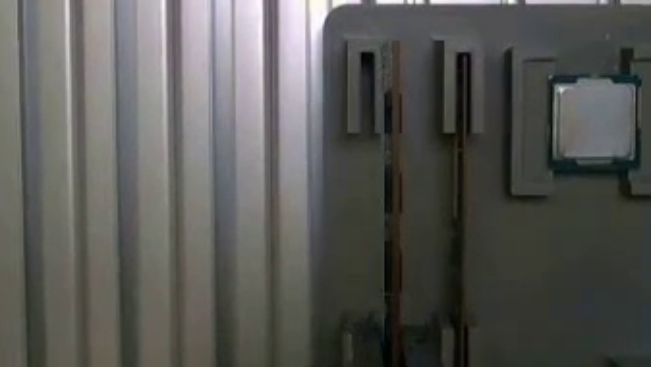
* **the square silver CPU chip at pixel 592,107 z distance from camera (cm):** 29.2
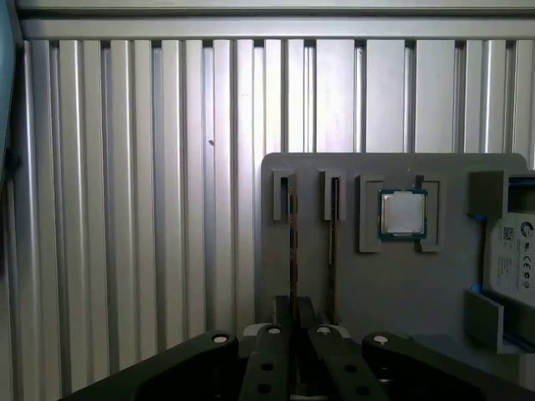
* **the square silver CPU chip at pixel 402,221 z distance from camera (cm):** 24.2
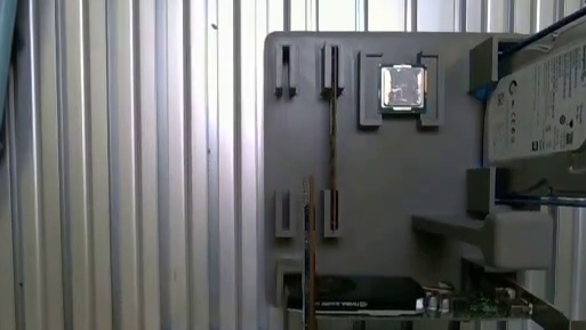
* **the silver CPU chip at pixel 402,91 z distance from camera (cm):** 33.7
